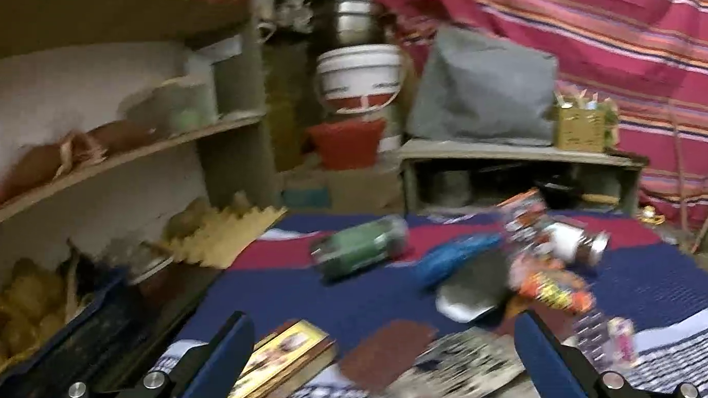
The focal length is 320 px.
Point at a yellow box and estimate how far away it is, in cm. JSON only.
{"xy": [280, 363], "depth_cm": 25.3}
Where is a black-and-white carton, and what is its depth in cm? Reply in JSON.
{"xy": [454, 379], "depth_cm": 21.8}
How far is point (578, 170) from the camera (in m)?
0.938
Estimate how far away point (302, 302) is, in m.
0.373
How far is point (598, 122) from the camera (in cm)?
75.9
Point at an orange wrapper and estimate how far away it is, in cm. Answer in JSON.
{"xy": [552, 289], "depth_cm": 29.2}
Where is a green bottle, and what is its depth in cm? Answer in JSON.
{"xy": [359, 245], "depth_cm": 40.9}
